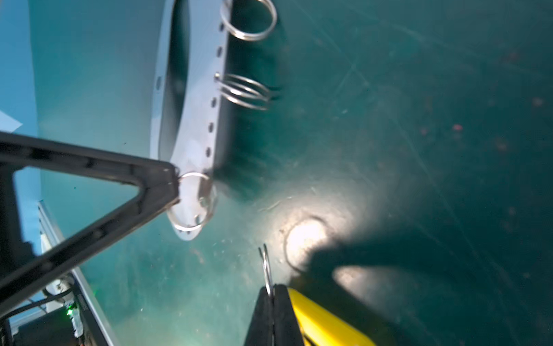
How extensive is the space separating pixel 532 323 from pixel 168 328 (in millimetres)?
218

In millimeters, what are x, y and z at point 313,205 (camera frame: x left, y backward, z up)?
(-15, -98, -12)

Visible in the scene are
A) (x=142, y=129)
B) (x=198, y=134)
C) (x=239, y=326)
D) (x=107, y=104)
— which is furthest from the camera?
(x=107, y=104)

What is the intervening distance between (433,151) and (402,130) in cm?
1.1

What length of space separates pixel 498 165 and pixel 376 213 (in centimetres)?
3.5

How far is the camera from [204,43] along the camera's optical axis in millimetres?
111

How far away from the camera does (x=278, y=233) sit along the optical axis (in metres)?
0.111

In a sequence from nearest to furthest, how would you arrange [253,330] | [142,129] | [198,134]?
1. [253,330]
2. [198,134]
3. [142,129]

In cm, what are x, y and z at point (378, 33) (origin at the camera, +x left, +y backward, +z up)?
(-3.4, -7.5, 4.3)

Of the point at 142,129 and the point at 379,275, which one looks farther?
the point at 142,129

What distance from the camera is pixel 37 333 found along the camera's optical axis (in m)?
0.302

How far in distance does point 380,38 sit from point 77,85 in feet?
1.106

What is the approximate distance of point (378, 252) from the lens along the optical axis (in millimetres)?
85

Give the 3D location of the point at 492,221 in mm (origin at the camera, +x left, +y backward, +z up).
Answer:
(-59, -66, -12)

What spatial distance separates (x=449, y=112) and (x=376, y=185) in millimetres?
29

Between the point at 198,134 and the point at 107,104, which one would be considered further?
the point at 107,104

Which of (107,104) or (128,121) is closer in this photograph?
(128,121)

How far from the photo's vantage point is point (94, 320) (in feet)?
1.060

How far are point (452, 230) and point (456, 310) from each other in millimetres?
23

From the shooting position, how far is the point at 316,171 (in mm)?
95

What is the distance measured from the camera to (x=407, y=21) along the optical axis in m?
0.070

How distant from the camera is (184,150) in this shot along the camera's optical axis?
0.406ft

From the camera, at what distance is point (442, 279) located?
0.245 feet
